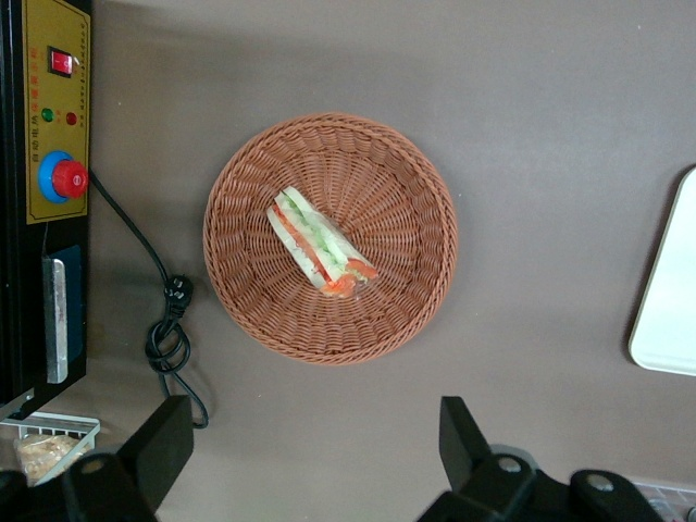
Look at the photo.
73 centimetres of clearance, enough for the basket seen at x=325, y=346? Yes.
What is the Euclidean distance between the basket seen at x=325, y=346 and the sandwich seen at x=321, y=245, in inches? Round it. 5
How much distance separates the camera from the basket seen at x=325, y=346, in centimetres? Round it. 53
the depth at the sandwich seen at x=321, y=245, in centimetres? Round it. 48
